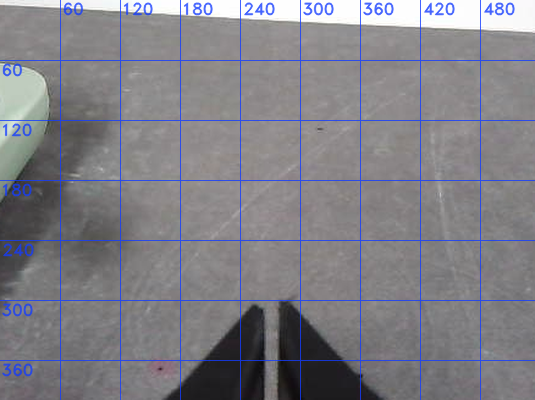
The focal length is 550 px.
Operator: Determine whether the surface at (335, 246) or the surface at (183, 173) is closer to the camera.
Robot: The surface at (335, 246) sits closer.
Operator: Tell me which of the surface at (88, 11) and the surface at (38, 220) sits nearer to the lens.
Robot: Looks like the surface at (38, 220).
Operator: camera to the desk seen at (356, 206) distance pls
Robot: I'd say 14.2 in.
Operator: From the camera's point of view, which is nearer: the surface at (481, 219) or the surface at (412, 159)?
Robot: The surface at (481, 219), I think.
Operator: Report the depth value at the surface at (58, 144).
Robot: Around 15.8 in.
